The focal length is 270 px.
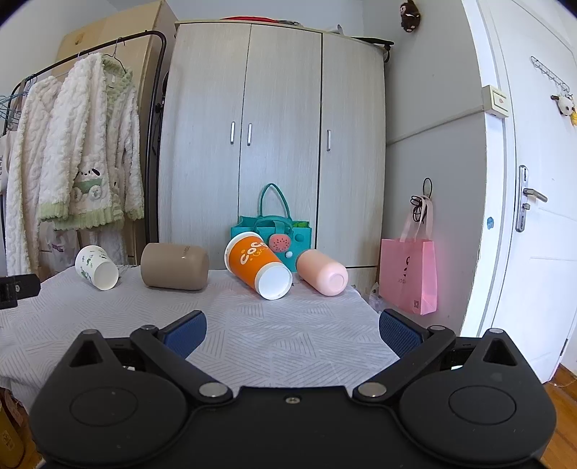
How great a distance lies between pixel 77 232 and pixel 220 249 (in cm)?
82.5

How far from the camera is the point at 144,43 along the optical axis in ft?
2.992

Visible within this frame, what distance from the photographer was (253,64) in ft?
3.254

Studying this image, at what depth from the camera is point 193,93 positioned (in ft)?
3.175

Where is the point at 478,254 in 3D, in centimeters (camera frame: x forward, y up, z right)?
(66.9, -0.8, 56.7)

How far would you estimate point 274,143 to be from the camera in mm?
1098

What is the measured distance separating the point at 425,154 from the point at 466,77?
1.259 feet

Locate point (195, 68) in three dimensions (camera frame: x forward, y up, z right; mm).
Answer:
(937, 813, -419)

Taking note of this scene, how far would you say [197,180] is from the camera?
1.058 meters

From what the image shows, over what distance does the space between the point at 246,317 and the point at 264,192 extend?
82.0 cm

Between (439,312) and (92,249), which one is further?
(439,312)

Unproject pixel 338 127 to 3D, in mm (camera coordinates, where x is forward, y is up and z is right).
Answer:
(1141, 576, 223)

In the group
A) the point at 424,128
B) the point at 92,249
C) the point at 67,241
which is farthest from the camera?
the point at 67,241

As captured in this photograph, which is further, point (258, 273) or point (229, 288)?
point (229, 288)

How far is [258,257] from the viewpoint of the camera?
0.433 m

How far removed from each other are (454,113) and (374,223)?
67.9 cm

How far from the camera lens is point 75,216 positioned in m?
0.657

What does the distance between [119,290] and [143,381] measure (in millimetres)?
419

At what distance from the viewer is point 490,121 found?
57.6 centimetres

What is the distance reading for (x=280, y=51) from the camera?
1002 mm

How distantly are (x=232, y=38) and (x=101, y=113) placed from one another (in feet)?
2.288

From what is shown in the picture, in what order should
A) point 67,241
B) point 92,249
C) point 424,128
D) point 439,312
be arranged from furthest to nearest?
point 67,241, point 424,128, point 439,312, point 92,249
